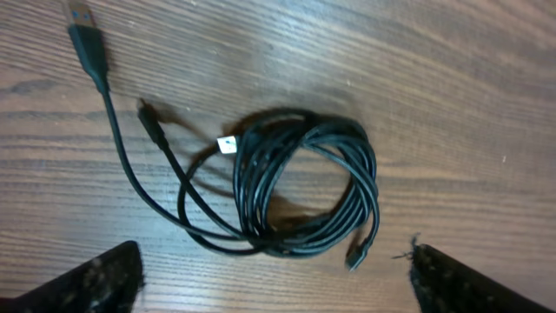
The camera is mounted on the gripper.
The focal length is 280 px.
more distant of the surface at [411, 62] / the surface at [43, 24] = surface at [411, 62]
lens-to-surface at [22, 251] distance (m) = 0.212
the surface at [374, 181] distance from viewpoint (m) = 0.218
